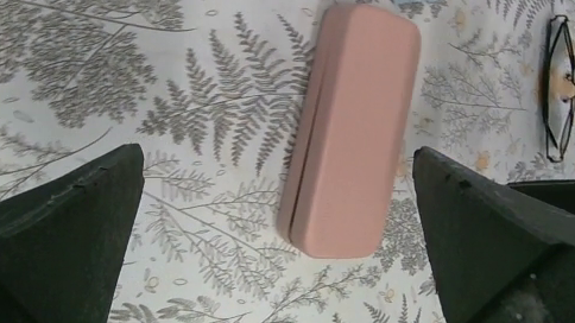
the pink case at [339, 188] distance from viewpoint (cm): 29
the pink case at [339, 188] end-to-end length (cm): 16
